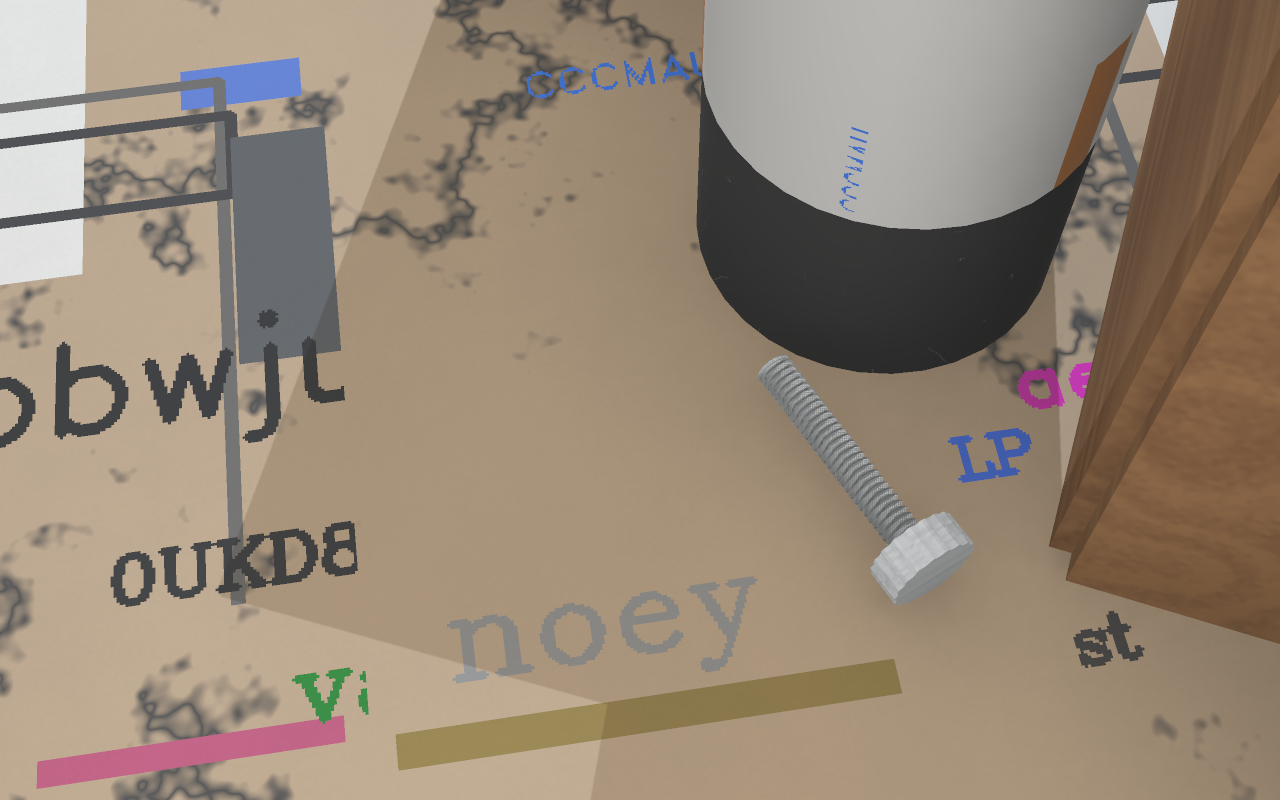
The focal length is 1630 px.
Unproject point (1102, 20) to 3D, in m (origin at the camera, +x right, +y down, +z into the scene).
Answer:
(0.056, -0.046, 0.197)

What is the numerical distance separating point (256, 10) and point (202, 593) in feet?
0.378

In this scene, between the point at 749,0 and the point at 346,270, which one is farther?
the point at 346,270

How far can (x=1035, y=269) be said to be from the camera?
0.824ft

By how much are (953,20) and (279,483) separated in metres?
0.125

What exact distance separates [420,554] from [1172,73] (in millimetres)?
145

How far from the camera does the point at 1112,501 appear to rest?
0.719 ft

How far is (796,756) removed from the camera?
0.756 feet

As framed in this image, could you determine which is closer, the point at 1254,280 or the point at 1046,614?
the point at 1254,280

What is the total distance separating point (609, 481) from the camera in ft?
0.826

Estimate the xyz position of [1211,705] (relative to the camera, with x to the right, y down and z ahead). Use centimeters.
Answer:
(8.2, 4.4, 23.3)

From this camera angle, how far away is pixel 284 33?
297 mm

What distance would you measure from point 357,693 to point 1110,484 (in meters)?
0.110

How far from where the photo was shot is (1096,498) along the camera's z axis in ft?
0.752

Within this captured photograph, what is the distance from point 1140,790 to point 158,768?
0.138 m

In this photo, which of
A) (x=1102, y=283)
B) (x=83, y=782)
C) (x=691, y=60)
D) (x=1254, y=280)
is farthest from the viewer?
(x=691, y=60)

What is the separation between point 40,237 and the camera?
0.275m

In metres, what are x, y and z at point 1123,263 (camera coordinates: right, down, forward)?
(0.076, -0.022, 0.257)

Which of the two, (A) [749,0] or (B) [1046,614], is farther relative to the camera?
(B) [1046,614]

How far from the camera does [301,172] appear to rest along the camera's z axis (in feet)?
0.923

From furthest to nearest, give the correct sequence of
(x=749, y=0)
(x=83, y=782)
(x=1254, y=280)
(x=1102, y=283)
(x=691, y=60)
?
(x=691, y=60) > (x=1102, y=283) > (x=83, y=782) > (x=749, y=0) > (x=1254, y=280)

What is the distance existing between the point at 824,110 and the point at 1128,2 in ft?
0.128

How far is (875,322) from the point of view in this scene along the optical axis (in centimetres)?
24.8
